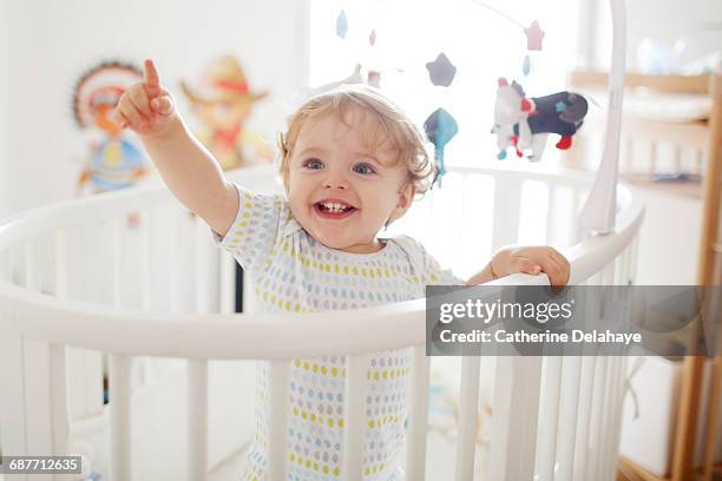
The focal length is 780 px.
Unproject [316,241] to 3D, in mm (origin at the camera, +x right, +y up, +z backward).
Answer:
(-57, -1, -1015)

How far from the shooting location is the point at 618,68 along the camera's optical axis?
112 cm

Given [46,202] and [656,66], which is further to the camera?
[656,66]

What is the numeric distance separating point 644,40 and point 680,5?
0.49 ft

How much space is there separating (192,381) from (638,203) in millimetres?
840

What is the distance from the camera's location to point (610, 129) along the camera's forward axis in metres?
1.11

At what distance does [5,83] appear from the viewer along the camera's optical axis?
1.72m

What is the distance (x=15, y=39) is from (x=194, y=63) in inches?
18.3

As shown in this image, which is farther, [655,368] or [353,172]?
[655,368]

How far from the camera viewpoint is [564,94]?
120cm

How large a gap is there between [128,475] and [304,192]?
42cm

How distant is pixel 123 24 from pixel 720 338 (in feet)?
5.10

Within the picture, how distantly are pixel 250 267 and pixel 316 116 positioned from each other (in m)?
0.21

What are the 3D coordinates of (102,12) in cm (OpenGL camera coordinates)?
(-62, 55, -188)

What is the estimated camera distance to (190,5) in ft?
6.69

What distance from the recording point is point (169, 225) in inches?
82.1

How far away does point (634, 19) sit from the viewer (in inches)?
104

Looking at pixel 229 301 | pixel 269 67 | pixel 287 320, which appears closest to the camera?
pixel 287 320

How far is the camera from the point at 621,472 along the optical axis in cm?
180

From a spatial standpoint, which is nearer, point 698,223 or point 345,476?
point 345,476

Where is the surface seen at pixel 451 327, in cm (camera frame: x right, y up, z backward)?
(9, -8, -75)

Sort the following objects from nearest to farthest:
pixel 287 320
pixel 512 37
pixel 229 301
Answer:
pixel 287 320, pixel 229 301, pixel 512 37

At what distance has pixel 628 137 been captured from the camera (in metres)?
2.01
